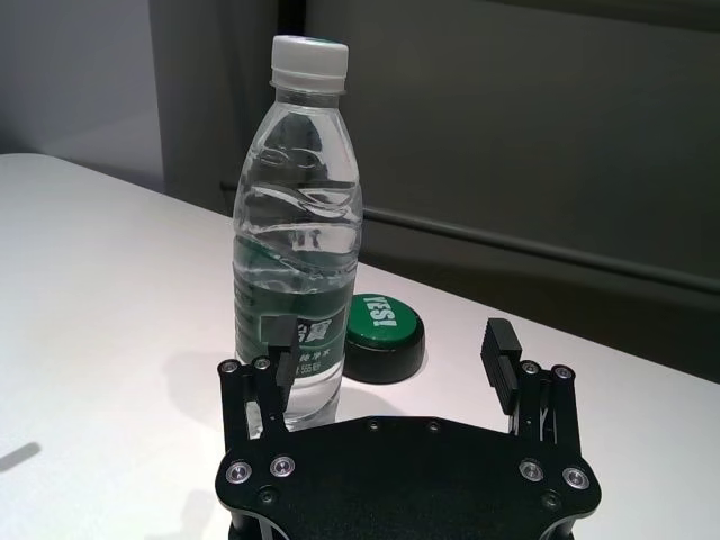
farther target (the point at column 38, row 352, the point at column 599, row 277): the point at column 599, row 277
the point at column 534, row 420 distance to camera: 13 cm
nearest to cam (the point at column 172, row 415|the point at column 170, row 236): the point at column 172, row 415
